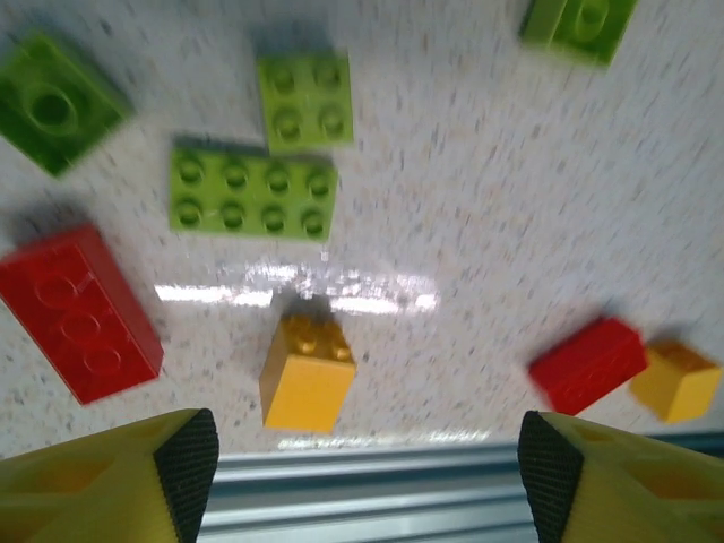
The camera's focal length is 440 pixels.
Query: I'd like the distance from the camera to the square green brick at (304, 100).
A) 15.3 cm B) 7.1 cm C) 32.8 cm
Result: A
Query: If I drew a straight line from the surface at (419, 480) to the surface at (412, 319), how long would it be?
A) 2.9 cm B) 1.4 cm C) 6.2 cm D) 13.3 cm
Result: D
Query: Distance from the surface at (660, 260) to the dark green brick at (51, 104)?
A) 16.0 cm B) 57.4 cm C) 30.3 cm D) 108.8 cm
Result: C
Query: Let me know the depth of the dark green brick at (51, 104).
A) 27.2 cm B) 13.4 cm C) 55.1 cm
Result: B
Query: Depth estimate for the surface at (552, 100), please.
A) 31.9 cm B) 82.0 cm C) 19.9 cm D) 51.2 cm
Result: C
Query: How far does the camera sit from the surface at (419, 480)?
A) 29.4 cm B) 71.7 cm C) 45.9 cm
Result: A
Query: The surface at (660, 260) — depth?
A) 17.5 cm B) 25.8 cm
Result: B
